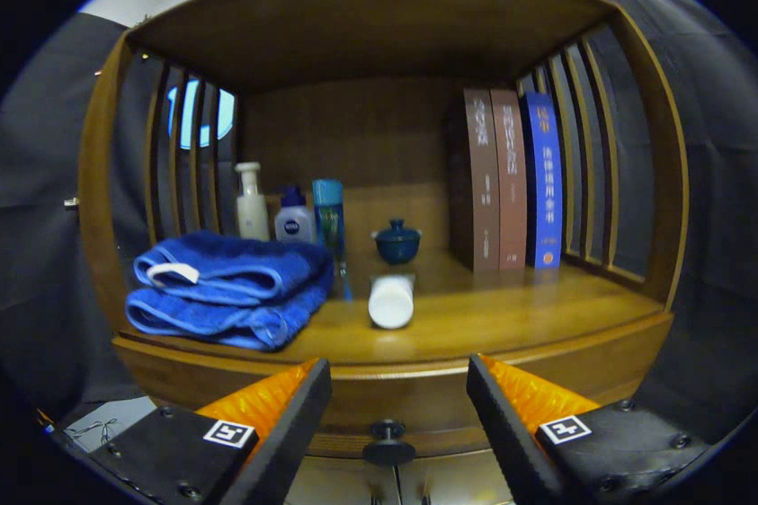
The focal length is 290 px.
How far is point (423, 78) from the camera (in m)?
0.464
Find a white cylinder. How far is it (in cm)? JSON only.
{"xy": [391, 301], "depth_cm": 22.6}
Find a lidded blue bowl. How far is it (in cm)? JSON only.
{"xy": [397, 243], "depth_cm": 40.2}
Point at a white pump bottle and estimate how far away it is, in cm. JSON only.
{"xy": [252, 202], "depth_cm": 37.5}
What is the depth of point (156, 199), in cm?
25.7
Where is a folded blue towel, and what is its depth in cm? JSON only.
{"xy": [225, 288], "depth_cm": 20.4}
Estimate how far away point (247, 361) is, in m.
0.176
